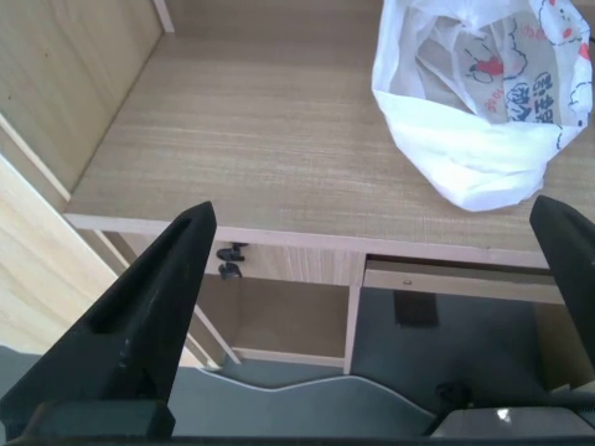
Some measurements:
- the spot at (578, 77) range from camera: 41 centimeters.
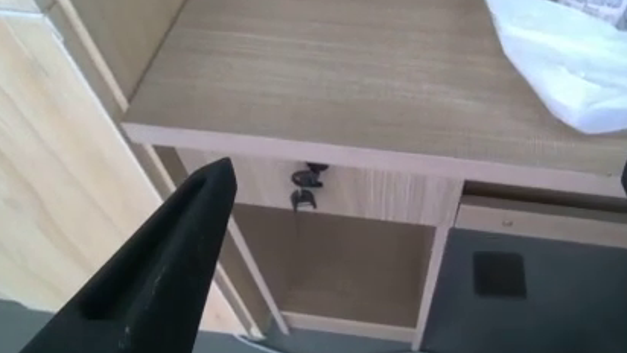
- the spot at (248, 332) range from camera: 100 centimeters.
